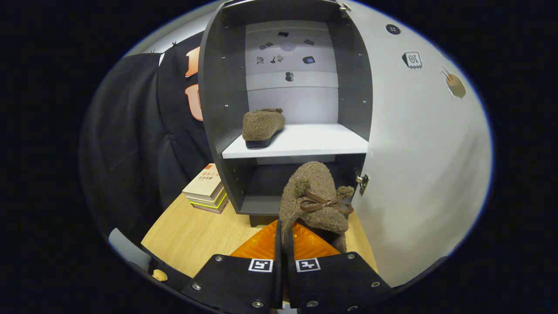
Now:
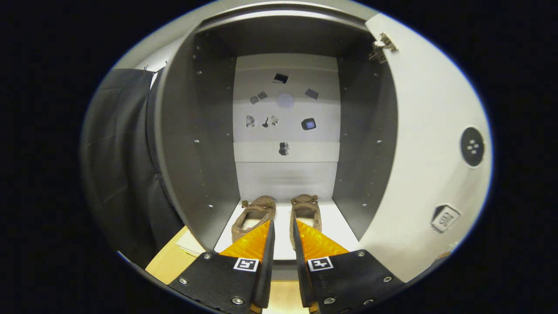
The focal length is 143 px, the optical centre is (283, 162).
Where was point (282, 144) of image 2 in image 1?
[288, 73]
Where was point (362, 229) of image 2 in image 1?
[368, 121]
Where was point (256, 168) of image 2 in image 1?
[267, 95]
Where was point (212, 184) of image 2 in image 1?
[231, 93]
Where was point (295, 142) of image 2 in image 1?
[299, 72]
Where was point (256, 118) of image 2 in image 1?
[265, 58]
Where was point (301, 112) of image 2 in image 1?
[302, 53]
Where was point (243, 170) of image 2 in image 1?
[254, 98]
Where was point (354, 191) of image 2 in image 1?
[353, 99]
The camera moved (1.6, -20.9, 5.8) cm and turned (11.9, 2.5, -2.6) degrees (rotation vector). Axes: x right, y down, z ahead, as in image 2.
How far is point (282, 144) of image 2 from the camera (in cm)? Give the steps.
Match in image 1: (288, 73)
Lens distortion: too large to triangulate
Depth by eye ~ 44.8 cm
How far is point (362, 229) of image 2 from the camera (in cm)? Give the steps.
Match in image 1: (368, 121)
Lens distortion: too large to triangulate
Depth by eye ~ 24.7 cm
